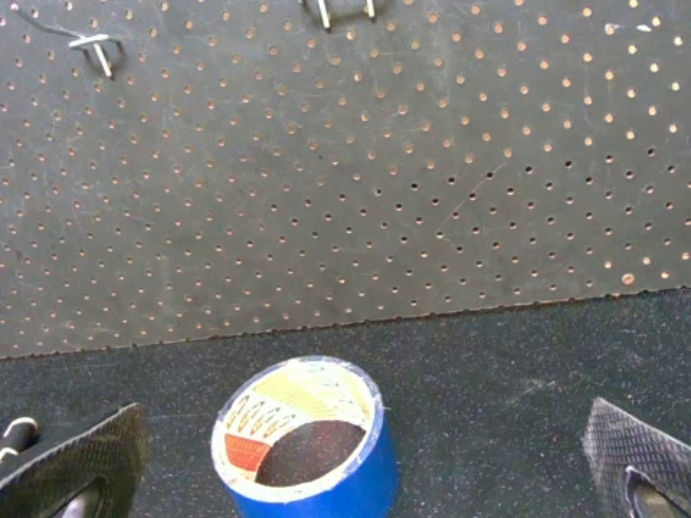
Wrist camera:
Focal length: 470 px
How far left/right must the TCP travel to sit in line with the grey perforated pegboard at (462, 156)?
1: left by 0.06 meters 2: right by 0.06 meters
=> 2
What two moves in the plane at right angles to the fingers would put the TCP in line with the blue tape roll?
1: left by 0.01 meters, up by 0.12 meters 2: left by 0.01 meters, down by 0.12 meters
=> 2
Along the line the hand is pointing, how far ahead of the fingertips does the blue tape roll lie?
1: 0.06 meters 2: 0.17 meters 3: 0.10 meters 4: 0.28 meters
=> 1
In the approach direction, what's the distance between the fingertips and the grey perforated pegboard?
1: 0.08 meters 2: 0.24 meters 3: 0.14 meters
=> 2
